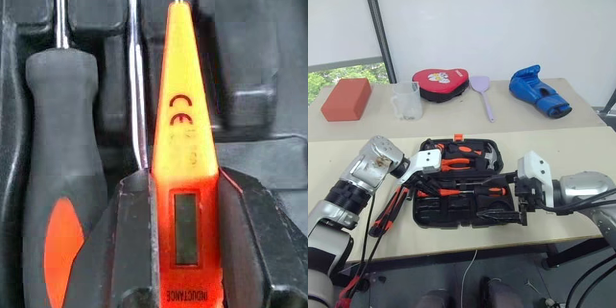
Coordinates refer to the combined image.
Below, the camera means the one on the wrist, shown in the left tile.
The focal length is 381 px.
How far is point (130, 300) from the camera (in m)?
0.060
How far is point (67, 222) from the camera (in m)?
0.095
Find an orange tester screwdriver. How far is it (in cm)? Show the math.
Pixel: (183, 171)
Edge pixels: (151, 164), (216, 161)
Span in pixels = √((216 - 151)² + (164 - 161)²) = 65 px
Actual span ≈ 1.6 cm
Distance from the camera = focal length × actual span / span in pixels = 381 × 1.6 / 65 = 9.4 cm
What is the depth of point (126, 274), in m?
0.062
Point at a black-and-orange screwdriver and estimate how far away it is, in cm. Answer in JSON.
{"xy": [62, 219], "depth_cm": 9.5}
